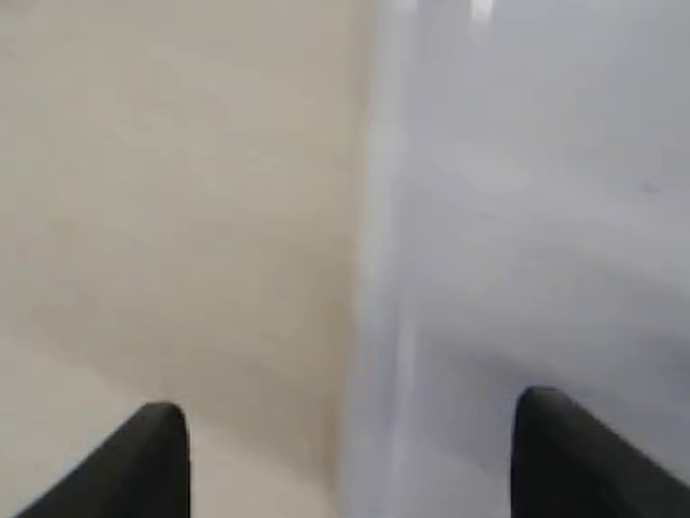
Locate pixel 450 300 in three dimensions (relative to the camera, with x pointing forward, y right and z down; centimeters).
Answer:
(17.5, 2.1, 0.8)

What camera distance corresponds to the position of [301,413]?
193 mm

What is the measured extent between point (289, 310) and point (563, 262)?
58 mm

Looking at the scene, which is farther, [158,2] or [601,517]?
[158,2]

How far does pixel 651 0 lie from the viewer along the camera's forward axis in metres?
0.149

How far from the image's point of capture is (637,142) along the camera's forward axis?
0.511ft

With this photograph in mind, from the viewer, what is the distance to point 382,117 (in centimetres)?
16.6

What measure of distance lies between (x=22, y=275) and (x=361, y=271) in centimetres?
8.7

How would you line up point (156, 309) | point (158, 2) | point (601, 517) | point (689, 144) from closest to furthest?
point (601, 517), point (689, 144), point (158, 2), point (156, 309)

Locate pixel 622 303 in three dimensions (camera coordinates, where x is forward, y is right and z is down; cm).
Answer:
(16.4, 5.1, 0.8)

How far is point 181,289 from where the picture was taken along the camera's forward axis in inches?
7.70

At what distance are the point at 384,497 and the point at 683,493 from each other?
0.355 feet

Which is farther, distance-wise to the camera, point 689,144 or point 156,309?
point 156,309

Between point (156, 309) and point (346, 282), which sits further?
point (156, 309)

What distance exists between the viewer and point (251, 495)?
0.669 feet

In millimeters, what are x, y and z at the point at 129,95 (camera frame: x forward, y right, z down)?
(187, -46, -35)

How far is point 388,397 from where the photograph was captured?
7.21 inches

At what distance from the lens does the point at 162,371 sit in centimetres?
20.4

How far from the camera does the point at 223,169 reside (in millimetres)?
184

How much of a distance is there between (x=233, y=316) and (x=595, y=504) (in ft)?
0.380

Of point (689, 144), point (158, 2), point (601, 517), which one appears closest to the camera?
point (601, 517)

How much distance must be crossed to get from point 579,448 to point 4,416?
17.0 centimetres
